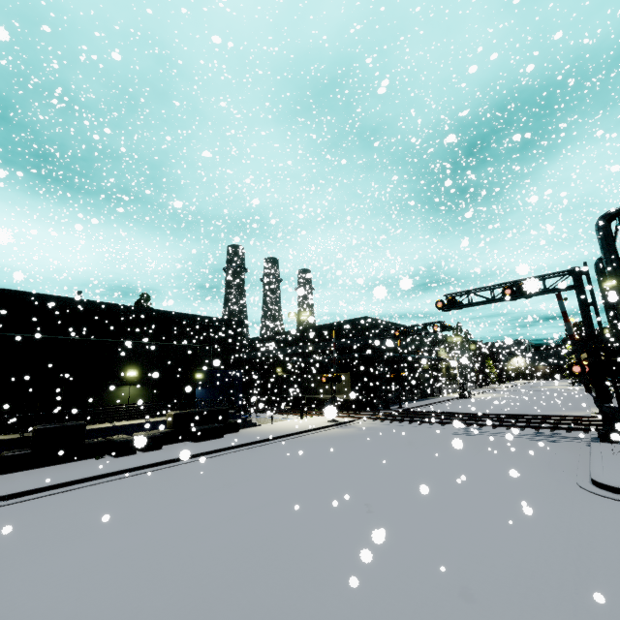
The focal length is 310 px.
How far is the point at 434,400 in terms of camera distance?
43.1m

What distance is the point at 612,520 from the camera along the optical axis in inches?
306

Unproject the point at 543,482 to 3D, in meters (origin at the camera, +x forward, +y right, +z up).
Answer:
(10.59, 7.99, -5.90)

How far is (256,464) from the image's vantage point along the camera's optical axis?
14469 mm

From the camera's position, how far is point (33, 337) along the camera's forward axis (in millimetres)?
17016

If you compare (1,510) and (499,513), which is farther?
(1,510)

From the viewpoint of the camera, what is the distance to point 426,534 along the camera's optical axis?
7473 millimetres

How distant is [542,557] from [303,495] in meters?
6.46

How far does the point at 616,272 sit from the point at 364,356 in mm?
23075

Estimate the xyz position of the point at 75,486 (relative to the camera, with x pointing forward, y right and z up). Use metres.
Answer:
(12.02, -9.11, -6.85)

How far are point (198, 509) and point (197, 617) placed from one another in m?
4.83

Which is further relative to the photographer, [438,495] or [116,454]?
[116,454]

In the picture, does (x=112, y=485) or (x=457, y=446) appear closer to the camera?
(x=457, y=446)

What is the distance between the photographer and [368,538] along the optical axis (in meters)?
7.42

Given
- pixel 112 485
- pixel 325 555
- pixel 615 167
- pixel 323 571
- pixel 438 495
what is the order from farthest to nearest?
pixel 112 485 > pixel 438 495 > pixel 615 167 > pixel 325 555 > pixel 323 571

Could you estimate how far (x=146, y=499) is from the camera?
10562 mm

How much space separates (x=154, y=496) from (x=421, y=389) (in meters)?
44.1

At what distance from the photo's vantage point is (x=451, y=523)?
313 inches

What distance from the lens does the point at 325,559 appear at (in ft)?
21.7

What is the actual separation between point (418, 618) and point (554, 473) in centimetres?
1002

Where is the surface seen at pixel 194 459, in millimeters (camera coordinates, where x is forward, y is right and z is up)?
(15594, -5823, -7529)

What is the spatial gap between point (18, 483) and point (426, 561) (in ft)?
49.0

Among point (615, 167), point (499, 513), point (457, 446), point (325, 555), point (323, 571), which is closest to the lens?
point (457, 446)
